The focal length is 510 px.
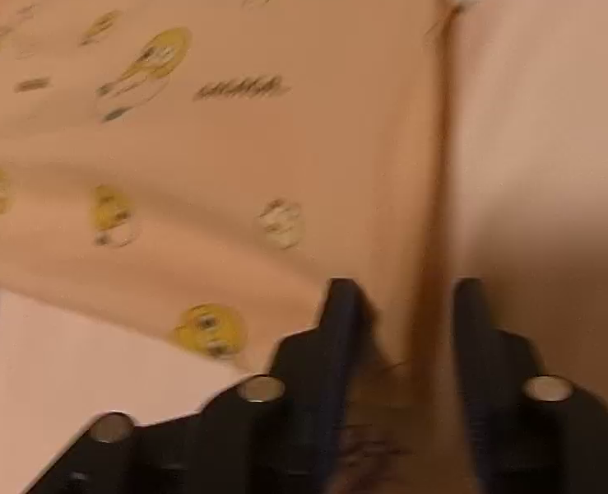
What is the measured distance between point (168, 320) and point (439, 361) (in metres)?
0.085

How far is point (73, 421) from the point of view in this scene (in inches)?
6.65

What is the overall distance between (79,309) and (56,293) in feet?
0.053

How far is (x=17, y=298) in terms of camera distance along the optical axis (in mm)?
202

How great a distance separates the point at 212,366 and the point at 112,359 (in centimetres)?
4.4

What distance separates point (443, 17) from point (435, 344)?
10.4 cm

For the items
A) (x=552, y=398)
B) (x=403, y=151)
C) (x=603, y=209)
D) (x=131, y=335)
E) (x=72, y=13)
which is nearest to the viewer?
(x=552, y=398)

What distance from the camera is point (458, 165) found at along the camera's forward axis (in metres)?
0.137

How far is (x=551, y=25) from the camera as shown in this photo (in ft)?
0.445

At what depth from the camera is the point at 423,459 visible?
4.64 inches

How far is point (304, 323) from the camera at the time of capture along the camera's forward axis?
5.40 inches

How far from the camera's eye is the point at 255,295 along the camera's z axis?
0.480 ft

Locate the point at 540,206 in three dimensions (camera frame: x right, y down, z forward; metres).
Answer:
(0.062, -0.010, 0.124)

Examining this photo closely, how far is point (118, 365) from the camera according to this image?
16.6 centimetres

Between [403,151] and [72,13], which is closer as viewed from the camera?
[403,151]

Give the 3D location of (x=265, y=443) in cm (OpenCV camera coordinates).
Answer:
(-0.7, 3.3, 8.0)

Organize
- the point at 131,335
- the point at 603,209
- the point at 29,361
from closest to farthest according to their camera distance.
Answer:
the point at 603,209 < the point at 131,335 < the point at 29,361

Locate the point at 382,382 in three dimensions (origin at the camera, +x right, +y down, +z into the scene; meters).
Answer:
(0.019, 0.035, 0.126)

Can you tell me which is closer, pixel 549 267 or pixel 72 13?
pixel 549 267

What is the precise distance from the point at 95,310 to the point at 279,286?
0.257 feet

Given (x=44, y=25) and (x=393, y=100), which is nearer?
(x=393, y=100)

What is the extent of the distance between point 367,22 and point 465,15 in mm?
34

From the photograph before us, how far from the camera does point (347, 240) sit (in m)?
0.138
